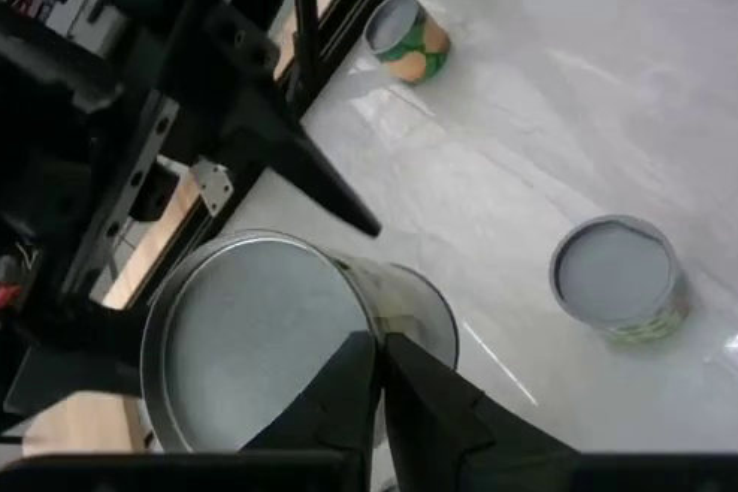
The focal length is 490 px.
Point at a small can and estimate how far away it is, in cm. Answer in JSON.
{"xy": [617, 278], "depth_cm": 26.1}
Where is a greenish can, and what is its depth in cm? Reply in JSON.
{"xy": [408, 41], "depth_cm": 43.9}
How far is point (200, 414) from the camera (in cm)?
12.0
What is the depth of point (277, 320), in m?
0.113
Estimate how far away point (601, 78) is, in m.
0.356
